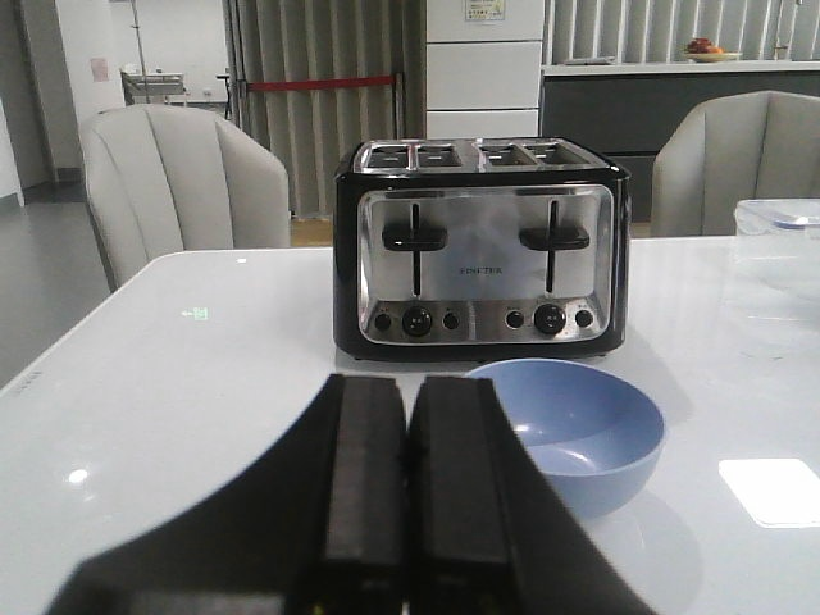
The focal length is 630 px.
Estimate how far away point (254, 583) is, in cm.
6.1
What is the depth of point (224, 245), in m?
1.69
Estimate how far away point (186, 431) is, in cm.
48.1
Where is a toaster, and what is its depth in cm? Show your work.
Location: (482, 250)
Edges: (333, 252), (628, 247)
Size in the image = √((628 − 333)² + (252 − 247)²) = 295 px
Real size ≈ 25.1 cm
Depth = focal length × real size ÷ size in the image = 630 × 25.1 ÷ 295 = 53.6 cm
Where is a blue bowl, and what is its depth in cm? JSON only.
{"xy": [584, 429], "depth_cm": 43.9}
